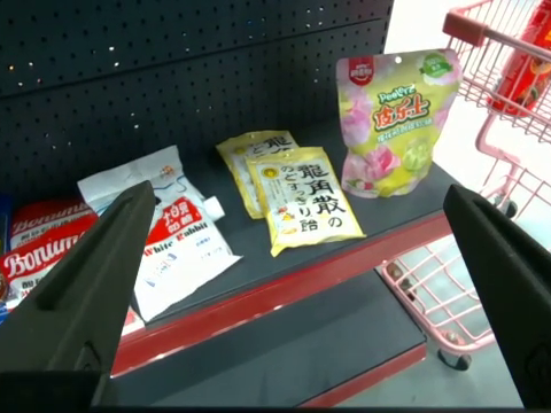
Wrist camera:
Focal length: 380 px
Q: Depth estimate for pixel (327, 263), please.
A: 506 millimetres
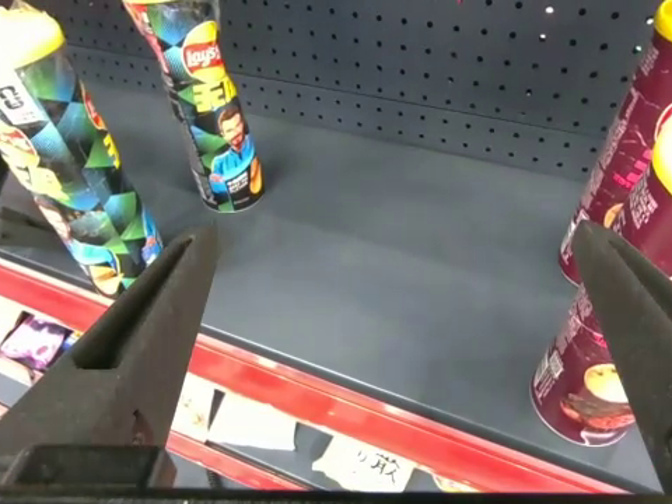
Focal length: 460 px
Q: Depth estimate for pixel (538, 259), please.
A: 386 millimetres
